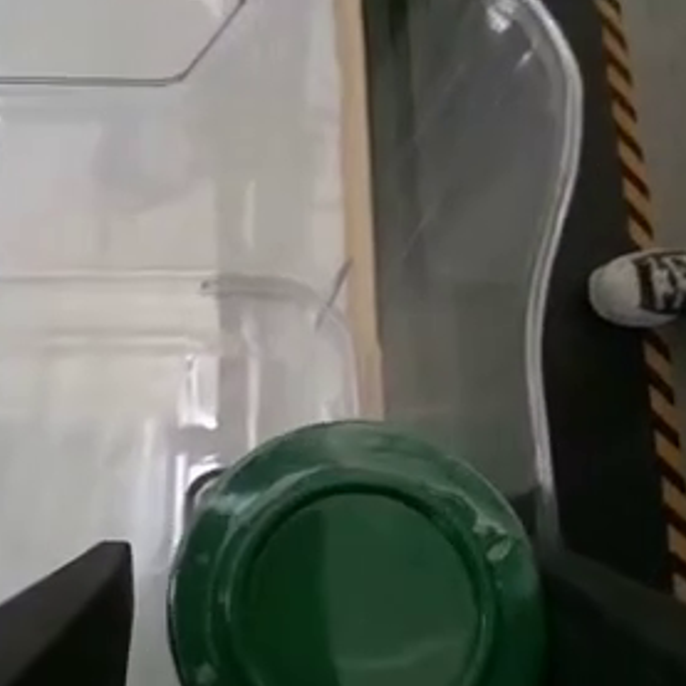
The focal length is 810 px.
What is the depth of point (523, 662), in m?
0.092
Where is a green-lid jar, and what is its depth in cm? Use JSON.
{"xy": [357, 603], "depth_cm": 9.1}
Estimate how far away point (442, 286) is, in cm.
22.5
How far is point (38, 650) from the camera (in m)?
0.073
